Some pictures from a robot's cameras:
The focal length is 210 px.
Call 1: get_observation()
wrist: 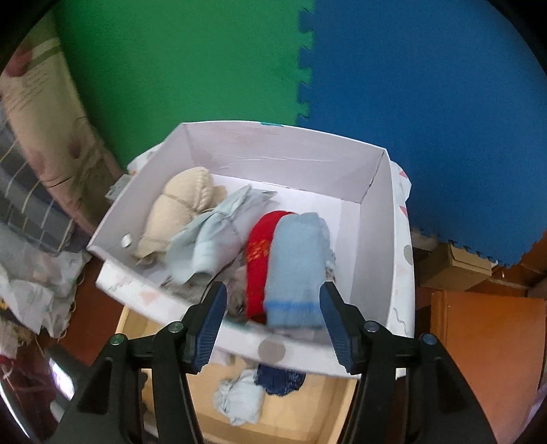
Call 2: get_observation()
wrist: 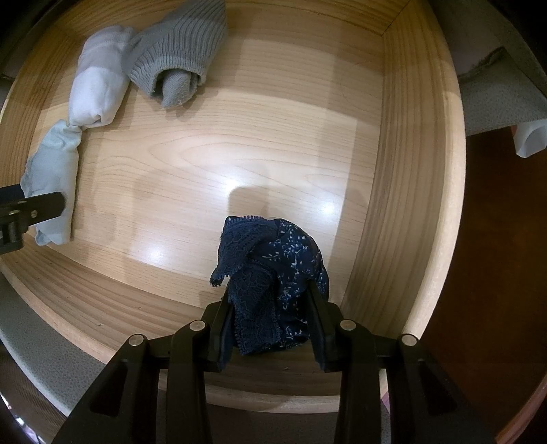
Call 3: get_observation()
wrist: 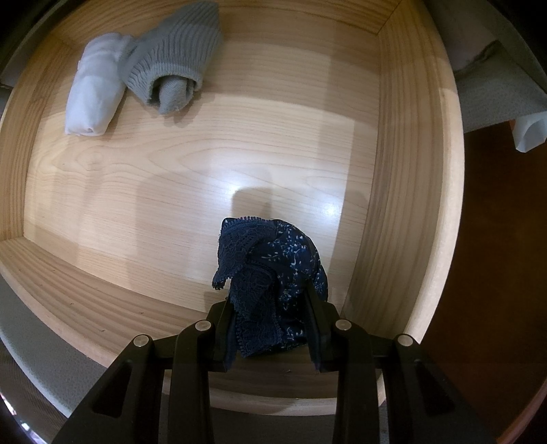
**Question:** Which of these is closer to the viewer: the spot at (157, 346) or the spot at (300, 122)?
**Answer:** spot at (157, 346)

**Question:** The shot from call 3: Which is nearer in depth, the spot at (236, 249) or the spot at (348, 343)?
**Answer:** spot at (348, 343)

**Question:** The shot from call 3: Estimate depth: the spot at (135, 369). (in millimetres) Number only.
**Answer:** 47

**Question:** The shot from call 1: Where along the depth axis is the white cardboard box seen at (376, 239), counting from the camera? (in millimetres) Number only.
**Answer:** 207

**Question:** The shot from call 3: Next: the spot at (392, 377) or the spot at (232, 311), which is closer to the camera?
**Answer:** spot at (392, 377)

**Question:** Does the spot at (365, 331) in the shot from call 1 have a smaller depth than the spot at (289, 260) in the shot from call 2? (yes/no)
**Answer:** Yes

